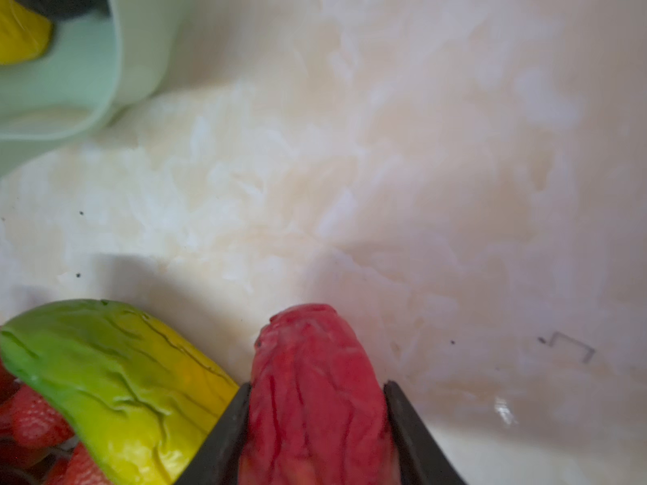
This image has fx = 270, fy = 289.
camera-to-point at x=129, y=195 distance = 15.3 cm
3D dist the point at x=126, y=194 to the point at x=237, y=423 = 14.1 cm
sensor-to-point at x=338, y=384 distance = 7.7 cm
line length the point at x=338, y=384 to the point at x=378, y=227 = 6.4 cm
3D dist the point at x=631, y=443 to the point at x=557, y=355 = 3.5 cm
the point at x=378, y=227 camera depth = 12.0 cm
